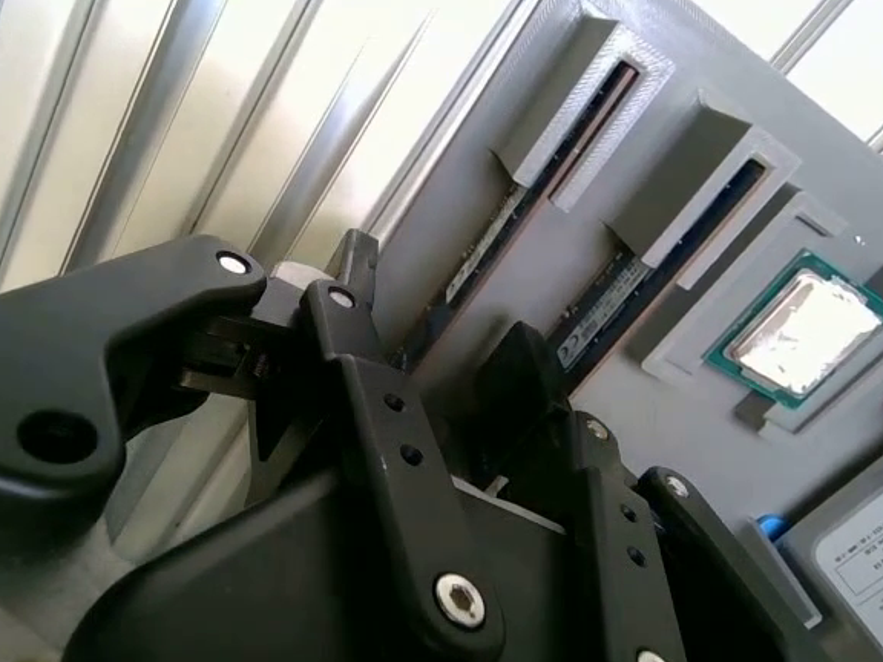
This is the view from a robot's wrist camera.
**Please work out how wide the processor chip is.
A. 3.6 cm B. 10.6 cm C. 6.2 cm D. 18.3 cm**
A.

